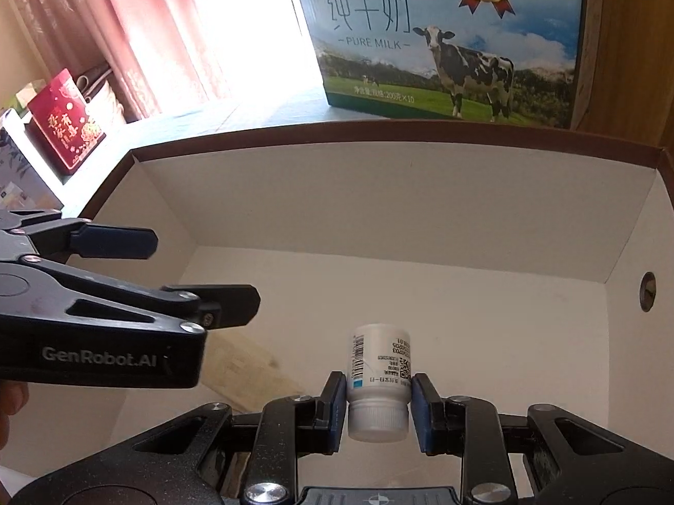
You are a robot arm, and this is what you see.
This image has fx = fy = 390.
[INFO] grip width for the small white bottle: 0.022 m
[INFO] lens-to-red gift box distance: 0.456 m
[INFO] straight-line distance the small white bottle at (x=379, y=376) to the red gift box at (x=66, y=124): 0.709 m
